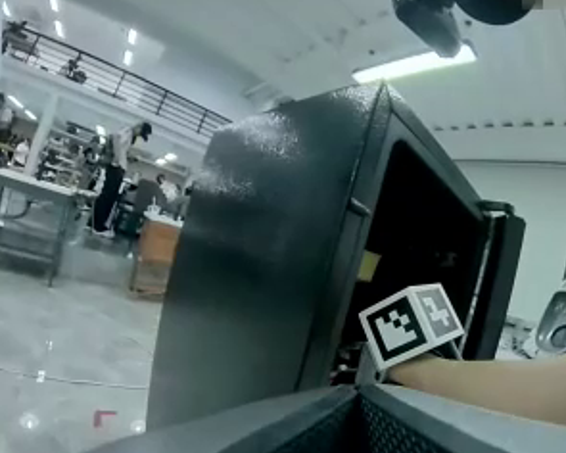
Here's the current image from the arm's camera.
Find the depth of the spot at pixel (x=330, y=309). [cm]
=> The depth is 20.8 cm.
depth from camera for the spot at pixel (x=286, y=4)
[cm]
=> 234.8 cm, roughly.
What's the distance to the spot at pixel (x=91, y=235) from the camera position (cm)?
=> 347.2 cm or so.
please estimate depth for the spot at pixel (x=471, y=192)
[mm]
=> Its depth is about 359 mm.
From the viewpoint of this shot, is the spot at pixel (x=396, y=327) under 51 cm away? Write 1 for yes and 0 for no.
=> 1
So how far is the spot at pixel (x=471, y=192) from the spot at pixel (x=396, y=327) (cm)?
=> My estimate is 24.4 cm.
